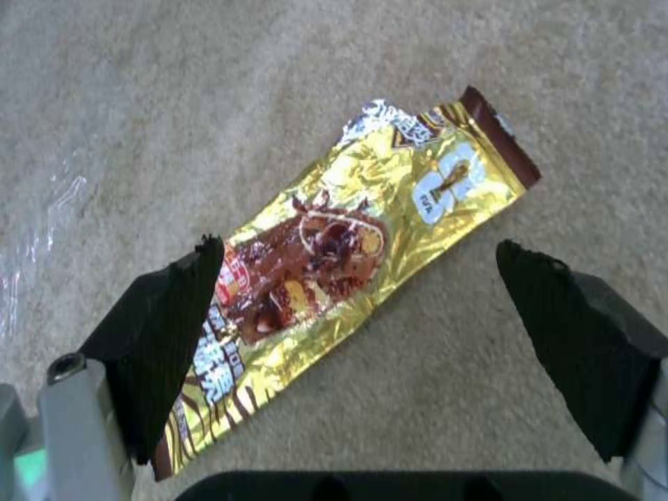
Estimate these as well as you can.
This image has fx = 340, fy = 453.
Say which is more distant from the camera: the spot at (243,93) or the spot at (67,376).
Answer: the spot at (243,93)
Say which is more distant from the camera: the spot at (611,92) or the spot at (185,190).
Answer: the spot at (185,190)
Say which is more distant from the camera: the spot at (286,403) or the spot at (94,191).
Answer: the spot at (94,191)
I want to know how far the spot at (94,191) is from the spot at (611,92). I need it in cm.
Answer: about 30.6 cm
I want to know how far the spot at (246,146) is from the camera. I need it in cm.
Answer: about 20.6 cm
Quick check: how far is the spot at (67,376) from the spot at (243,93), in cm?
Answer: about 17.6 cm
